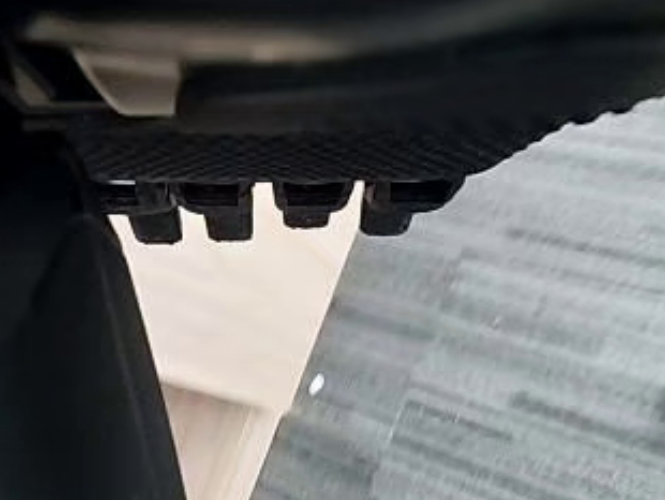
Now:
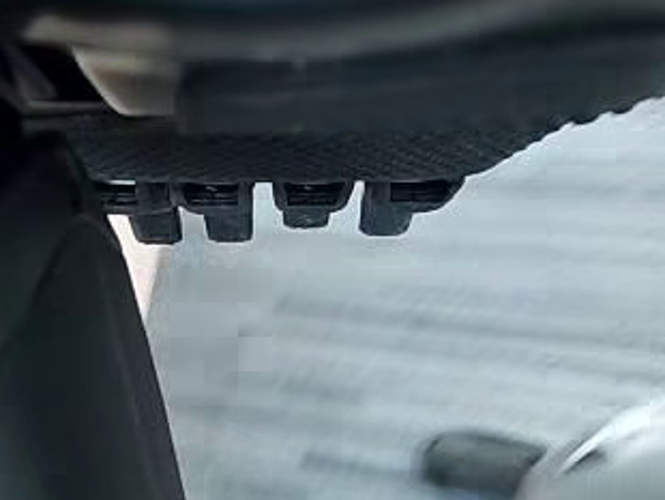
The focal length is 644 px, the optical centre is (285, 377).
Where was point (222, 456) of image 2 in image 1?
[423, 383]
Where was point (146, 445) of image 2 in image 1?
on the gripper
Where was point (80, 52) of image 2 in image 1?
on the gripper
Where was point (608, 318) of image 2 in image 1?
out of view
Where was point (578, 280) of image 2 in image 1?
out of view
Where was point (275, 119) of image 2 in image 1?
on the gripper
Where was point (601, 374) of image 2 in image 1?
out of view
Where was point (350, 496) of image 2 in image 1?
[563, 447]
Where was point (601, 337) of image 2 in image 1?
out of view
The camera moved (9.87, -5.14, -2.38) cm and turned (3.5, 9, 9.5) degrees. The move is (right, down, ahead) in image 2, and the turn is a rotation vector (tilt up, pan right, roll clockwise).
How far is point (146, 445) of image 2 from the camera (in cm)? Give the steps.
In image 1: it moves with the camera, so can't triangulate
Depth by eye ≈ 8.4 cm
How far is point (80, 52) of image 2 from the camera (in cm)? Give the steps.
In image 1: it moves with the camera, so can't triangulate
Depth by eye ≈ 5.3 cm
